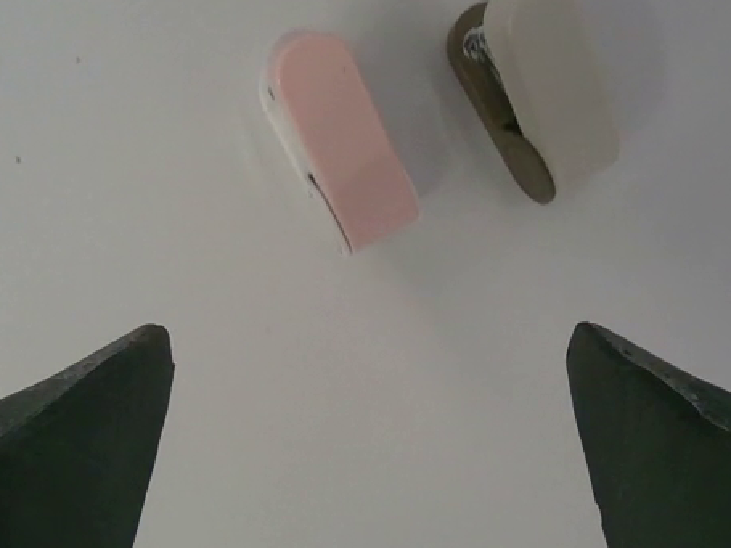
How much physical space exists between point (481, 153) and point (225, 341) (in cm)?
10.4

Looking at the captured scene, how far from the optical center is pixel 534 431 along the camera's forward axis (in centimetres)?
23.9

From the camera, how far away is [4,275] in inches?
8.36

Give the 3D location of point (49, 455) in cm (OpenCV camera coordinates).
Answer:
(-4.2, 2.4, 9.4)

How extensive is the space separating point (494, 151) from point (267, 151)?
75mm

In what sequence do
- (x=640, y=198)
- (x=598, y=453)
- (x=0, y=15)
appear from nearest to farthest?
(x=598, y=453) → (x=0, y=15) → (x=640, y=198)

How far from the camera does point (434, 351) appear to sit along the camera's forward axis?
0.232 metres

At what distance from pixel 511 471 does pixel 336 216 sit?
0.111 m

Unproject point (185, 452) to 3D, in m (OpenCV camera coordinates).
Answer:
(-0.058, 0.057, 0.224)

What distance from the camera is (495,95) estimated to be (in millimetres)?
220

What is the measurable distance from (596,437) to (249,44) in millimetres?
156

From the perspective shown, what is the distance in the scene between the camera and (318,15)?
0.718ft

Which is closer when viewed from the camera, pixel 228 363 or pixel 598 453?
pixel 598 453

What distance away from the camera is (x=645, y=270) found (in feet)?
0.786

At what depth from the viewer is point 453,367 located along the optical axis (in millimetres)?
233

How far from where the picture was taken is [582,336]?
0.142m

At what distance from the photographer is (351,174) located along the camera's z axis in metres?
0.193

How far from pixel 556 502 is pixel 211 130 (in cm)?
17.2

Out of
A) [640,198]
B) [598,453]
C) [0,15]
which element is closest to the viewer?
[598,453]

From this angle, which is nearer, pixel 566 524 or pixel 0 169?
pixel 0 169

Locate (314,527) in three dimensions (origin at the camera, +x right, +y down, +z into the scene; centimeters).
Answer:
(-1.7, 8.4, 23.1)

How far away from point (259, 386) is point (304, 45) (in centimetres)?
10.8

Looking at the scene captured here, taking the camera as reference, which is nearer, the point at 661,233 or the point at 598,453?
the point at 598,453
